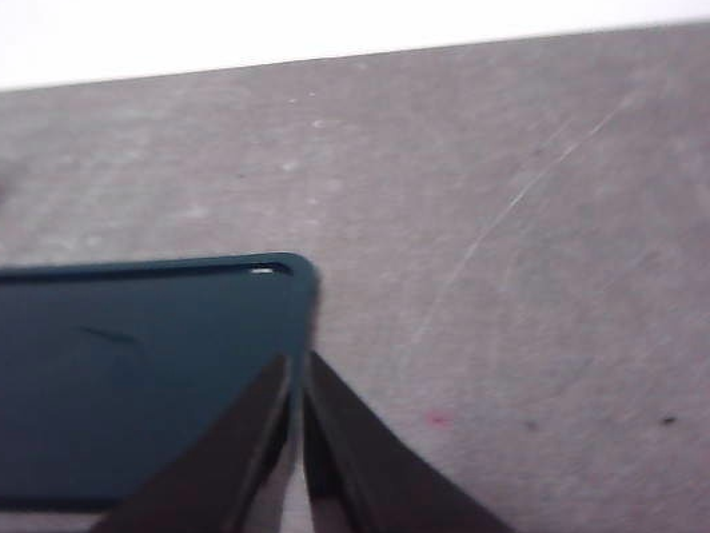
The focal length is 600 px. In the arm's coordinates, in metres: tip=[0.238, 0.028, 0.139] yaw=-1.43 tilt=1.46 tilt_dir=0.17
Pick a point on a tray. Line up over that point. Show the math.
Tray: pixel (71, 374)
Spot straight below the gripper: below the image
Error right in the image: about -0.140 m
Error up in the image: about 0.144 m
Image right, in the arm's axes = (cos(yaw), sin(yaw)) = (cos(-1.43), sin(-1.43)) = (0.140, -0.990)
Image up, in the arm's axes = (-sin(yaw), cos(yaw)) = (0.990, 0.140)
Move = error right * image right + error up * image up = -0.140 * (0.140, -0.990) + 0.144 * (0.990, 0.140) = (0.123, 0.159) m
Goal = tip + move = (0.238, 0.028) + (0.123, 0.159) = (0.361, 0.187) m
Distance to move = sqrt(0.123^2 + 0.159^2) = 0.201 m
Lined up before the move (within 0.02 m)? 0.201 >= 0.02, so no
